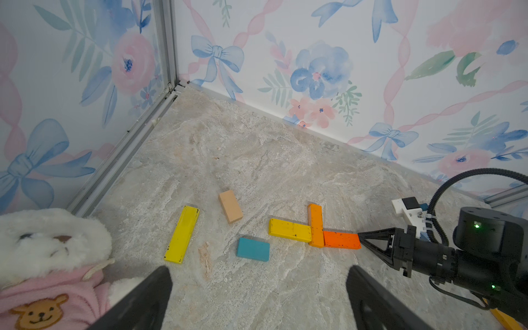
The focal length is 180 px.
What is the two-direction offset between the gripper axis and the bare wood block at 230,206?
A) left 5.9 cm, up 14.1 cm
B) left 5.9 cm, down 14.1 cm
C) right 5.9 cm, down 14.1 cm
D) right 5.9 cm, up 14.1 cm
B) left 5.9 cm, down 14.1 cm

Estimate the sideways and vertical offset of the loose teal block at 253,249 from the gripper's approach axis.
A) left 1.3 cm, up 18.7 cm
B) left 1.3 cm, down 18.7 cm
B) left 1.3 cm, down 18.7 cm

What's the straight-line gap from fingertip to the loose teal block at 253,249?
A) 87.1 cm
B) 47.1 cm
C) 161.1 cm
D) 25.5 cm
D) 25.5 cm

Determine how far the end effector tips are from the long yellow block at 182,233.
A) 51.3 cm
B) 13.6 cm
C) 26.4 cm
C) 26.4 cm

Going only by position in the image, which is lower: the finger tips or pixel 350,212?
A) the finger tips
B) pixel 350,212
A) the finger tips

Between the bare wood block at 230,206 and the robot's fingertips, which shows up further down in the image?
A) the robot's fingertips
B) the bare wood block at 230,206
A) the robot's fingertips

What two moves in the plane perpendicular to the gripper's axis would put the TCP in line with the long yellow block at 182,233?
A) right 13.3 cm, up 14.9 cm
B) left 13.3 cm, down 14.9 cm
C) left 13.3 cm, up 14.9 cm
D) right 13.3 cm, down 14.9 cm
B) left 13.3 cm, down 14.9 cm

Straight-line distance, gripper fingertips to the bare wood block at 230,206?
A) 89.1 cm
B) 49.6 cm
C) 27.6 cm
C) 27.6 cm

